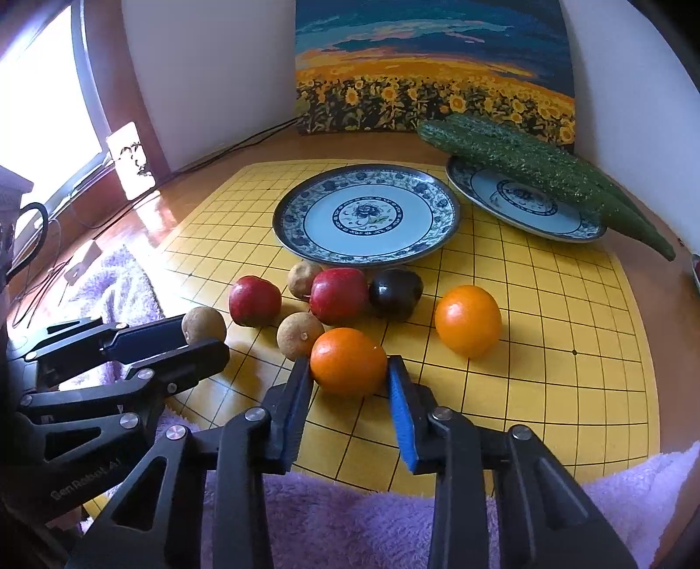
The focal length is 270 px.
**Question:** What distance is the surface at column 537, row 271 from the camera at? Reply in plain English.
**Answer:** From the viewpoint of this photo, the surface at column 537, row 271 is 15.8 cm away.

**Question:** How far is the surface at column 416, row 71 from where the picture was taken? Reply in plain English.
**Answer:** Measured from the camera, the surface at column 416, row 71 is 30.6 cm away.

**Question:** Is the surface at column 170, row 432 nearer than 4.7 cm to the camera or not? (yes/no)
**Answer:** No

**Question:** Let me know whether the surface at column 228, row 354 is farther from the camera than 9 cm. (yes/no)
**Answer:** Yes

**Question:** So how far is the surface at column 170, row 432 from the surface at column 425, row 365? Reply in plain English.
**Answer:** The segment joining the surface at column 170, row 432 and the surface at column 425, row 365 has a length of 11.5 cm.

**Question:** What depth would a depth sensor at the camera report for the surface at column 425, row 365? Reply in plain English.
**Answer:** The surface at column 425, row 365 has a depth from the camera of 12.9 cm.

**Question:** Taking the surface at column 230, row 444 as the closer one, how much farther is the surface at column 555, row 163? Reply in plain English.
**Answer:** The camera's distance to the surface at column 555, row 163 is greater than its distance to the surface at column 230, row 444 by 12.3 cm.

